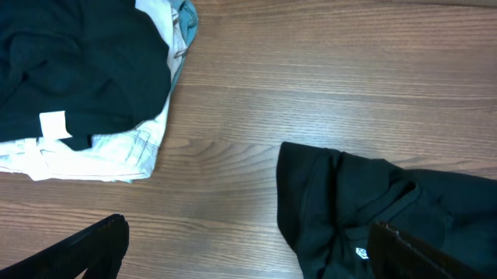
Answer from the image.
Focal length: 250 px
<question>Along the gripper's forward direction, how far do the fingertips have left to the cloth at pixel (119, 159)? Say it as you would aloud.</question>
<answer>eight inches</answer>
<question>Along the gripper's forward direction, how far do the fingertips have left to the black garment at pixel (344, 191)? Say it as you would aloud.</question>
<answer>eight inches</answer>
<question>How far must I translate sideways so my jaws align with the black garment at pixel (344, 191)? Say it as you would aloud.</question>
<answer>right five inches</answer>
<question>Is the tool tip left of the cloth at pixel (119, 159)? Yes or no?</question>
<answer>no</answer>
